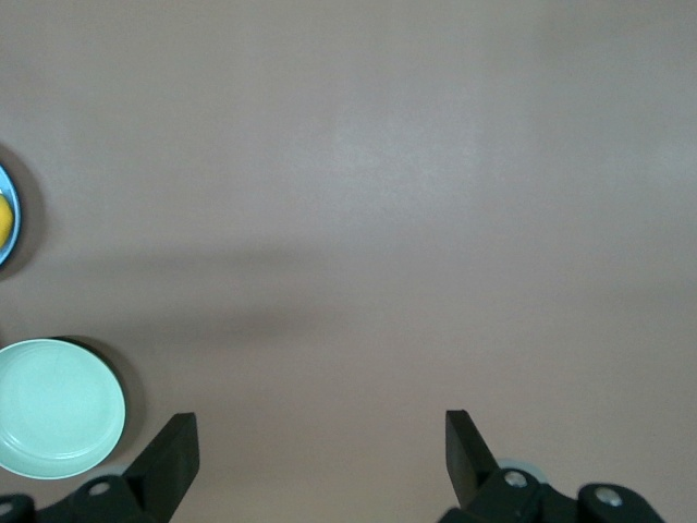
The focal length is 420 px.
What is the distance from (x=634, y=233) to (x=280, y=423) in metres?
0.586

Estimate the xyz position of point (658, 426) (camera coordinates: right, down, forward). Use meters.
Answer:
(0.486, 0.258, 0.660)

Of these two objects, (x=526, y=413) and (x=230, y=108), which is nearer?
(x=230, y=108)

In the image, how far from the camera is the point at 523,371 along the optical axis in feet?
2.063

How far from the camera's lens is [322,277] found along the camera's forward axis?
58.6 centimetres

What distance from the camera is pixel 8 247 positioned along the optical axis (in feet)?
1.724

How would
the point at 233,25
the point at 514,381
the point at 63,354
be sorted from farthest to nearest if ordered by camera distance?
the point at 514,381
the point at 63,354
the point at 233,25

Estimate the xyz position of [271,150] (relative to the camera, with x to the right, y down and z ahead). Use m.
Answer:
(-0.105, -0.148, 0.555)

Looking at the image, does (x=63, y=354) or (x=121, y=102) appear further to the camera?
(x=63, y=354)

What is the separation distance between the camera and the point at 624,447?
66.2 cm

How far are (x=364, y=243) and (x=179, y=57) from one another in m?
0.336

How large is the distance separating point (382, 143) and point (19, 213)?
471mm

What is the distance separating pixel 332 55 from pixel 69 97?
1.109ft

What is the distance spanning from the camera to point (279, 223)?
0.570 meters

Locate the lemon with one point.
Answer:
(3,221)

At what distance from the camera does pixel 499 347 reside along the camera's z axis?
0.620m

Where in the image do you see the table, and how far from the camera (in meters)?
(321, 451), 0.626 meters

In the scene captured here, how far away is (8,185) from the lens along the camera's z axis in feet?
1.696

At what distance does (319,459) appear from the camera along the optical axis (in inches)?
24.69
